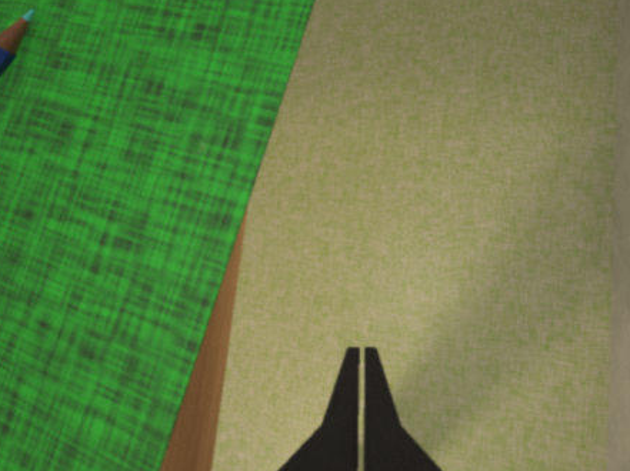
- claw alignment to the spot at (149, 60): 7.0cm left, then 6.1cm up
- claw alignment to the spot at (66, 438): 8.7cm left, then 3.9cm down
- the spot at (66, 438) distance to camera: 12.1cm
